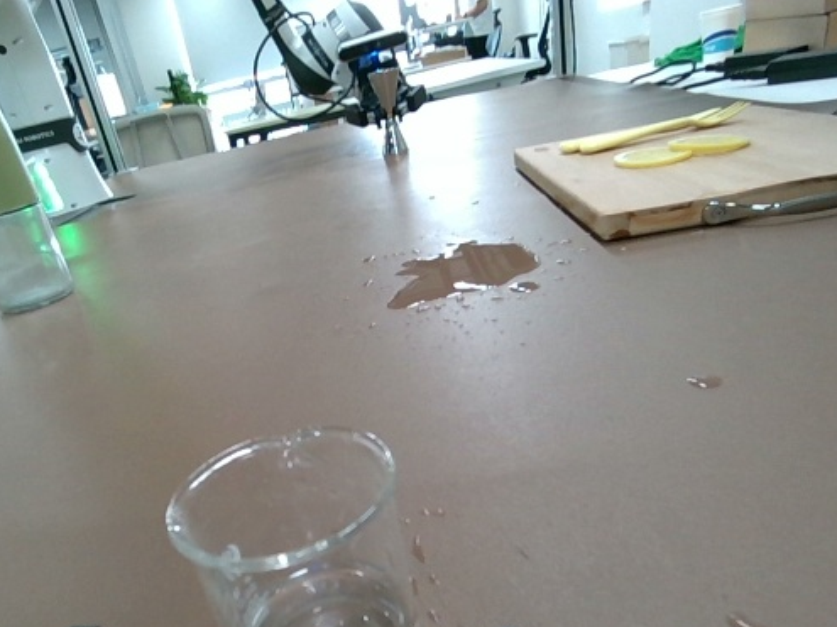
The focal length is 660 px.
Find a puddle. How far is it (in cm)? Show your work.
Position in the image: (472, 267)
Edges: (409, 282), (531, 252)
Span in the image = sqrt((531 - 409)^2 + (282 - 252)^2) = 126 px
Actual span: about 8.3 cm
Distance from the camera = focal length * actual span / span in the image = 660 * 8.3 / 126 = 43.5 cm
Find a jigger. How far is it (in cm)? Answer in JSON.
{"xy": [386, 81], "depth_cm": 95.7}
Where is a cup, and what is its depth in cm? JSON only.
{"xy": [284, 523], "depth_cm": 15.7}
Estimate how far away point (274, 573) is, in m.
0.126
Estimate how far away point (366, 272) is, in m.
0.469
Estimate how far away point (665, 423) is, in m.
0.229
